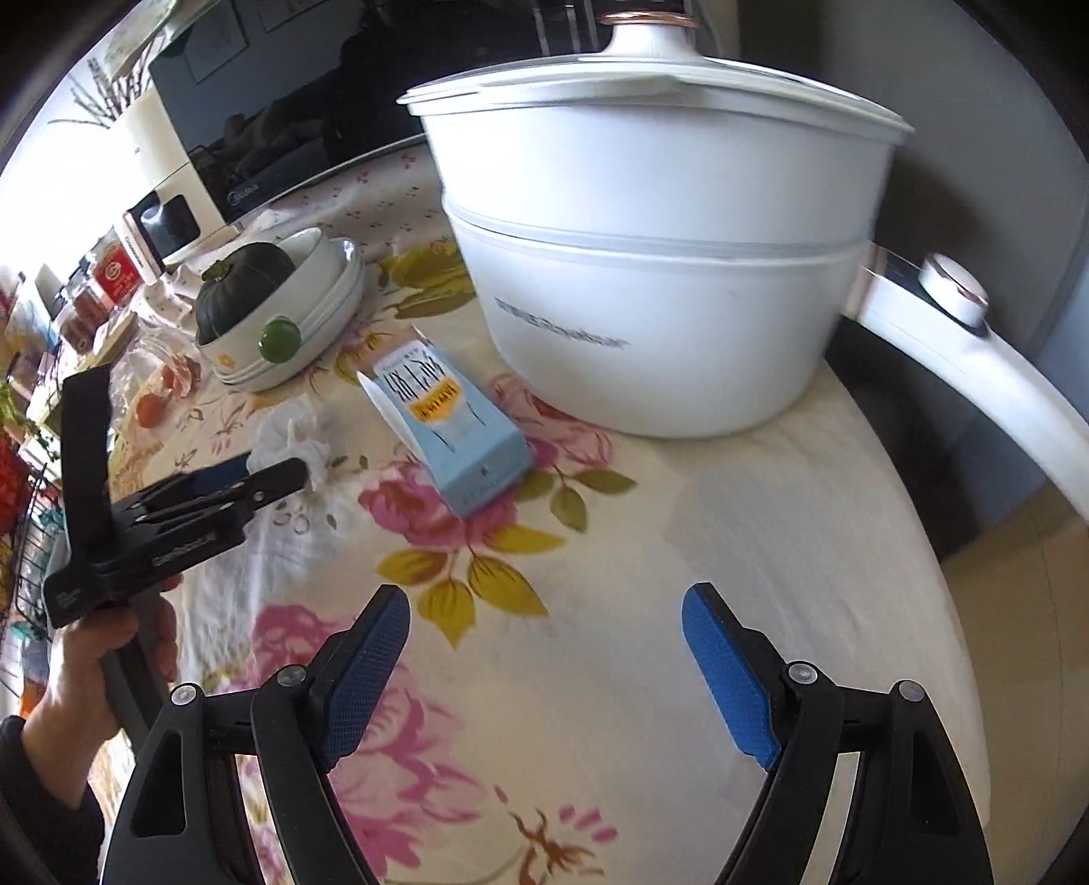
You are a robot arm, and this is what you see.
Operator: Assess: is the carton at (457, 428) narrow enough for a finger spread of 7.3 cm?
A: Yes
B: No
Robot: A: Yes
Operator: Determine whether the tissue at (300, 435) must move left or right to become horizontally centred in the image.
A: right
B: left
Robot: A: right
